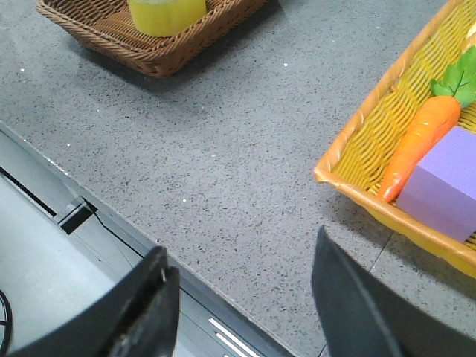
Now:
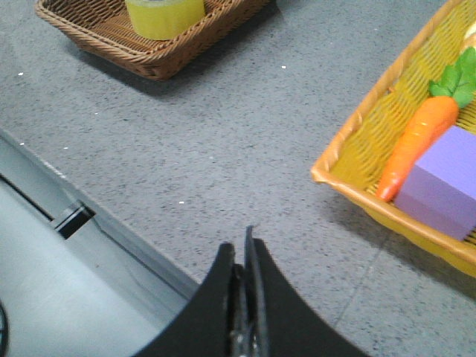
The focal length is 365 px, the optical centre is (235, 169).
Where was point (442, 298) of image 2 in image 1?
[443, 297]
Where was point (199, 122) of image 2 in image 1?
[201, 120]
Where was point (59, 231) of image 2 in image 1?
[61, 226]
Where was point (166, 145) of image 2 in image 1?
[168, 143]
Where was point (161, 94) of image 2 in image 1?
[163, 92]
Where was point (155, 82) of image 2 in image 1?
[157, 79]
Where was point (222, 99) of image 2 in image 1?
[223, 97]
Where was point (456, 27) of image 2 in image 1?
[459, 26]
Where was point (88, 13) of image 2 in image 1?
[89, 9]
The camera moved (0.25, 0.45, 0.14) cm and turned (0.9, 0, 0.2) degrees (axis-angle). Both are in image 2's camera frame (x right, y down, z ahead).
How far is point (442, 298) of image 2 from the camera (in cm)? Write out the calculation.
Match in image 1: (443, 297)
Lens distortion: small
Without the rotation = (443, 297) rotated by (-0.9, 0, -0.2) degrees = (445, 303)
Disparity in y = 303 - 298 = 5 px, too small to triangulate
Estimated depth ≈ 28.9 cm
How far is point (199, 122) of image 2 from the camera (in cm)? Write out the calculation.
Match in image 1: (201, 120)
Lens distortion: small
Without the rotation = (201, 120) rotated by (-0.9, 0, -0.2) degrees = (201, 126)
Disparity in y = 126 - 122 = 4 px, too small to triangulate
Estimated depth ≈ 43.2 cm
